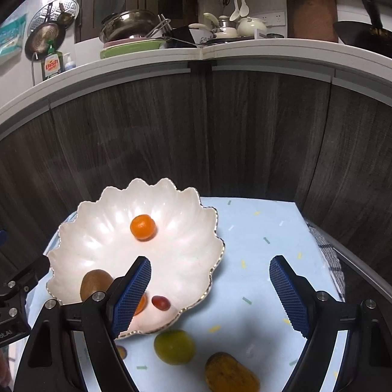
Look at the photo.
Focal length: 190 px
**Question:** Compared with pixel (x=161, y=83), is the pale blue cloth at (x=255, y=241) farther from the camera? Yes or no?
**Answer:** no

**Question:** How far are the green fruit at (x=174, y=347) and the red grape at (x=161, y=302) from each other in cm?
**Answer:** 6.5 centimeters

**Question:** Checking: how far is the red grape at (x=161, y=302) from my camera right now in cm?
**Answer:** 20.3 centimeters

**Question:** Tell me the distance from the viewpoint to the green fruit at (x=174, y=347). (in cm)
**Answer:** 14.7 centimeters

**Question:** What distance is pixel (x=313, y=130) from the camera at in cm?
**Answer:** 28.6 centimeters

